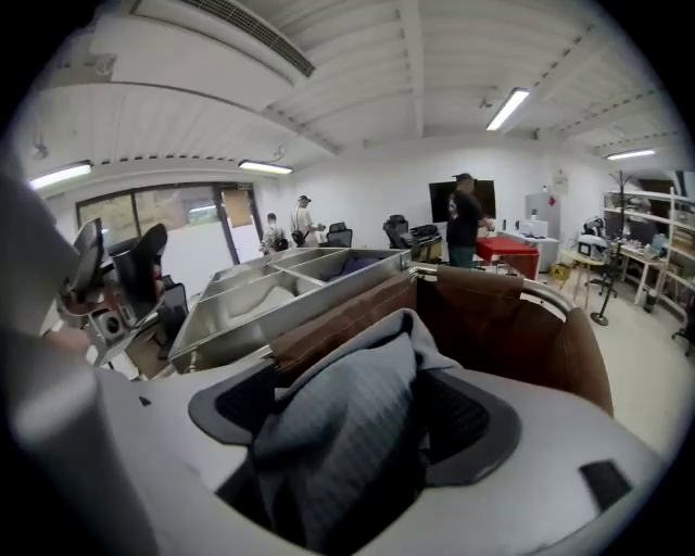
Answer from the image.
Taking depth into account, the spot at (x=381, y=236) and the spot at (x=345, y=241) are 92 cm apart.
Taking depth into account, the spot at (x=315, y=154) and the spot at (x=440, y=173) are 263 cm apart.
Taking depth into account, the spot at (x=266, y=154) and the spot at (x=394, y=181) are 269 cm apart.
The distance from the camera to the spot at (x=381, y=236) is 353 cm.
